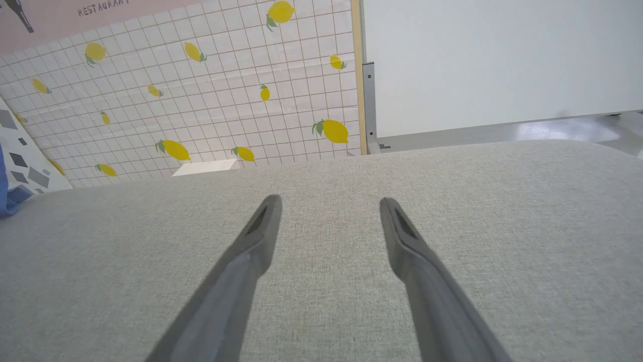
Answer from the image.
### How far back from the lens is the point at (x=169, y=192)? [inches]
12.8in

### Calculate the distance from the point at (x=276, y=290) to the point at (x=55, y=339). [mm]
160mm

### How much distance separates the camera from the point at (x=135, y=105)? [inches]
31.7in

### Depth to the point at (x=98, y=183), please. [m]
0.993m

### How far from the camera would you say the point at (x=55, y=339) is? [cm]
16.2cm

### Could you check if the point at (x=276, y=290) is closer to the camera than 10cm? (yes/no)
no

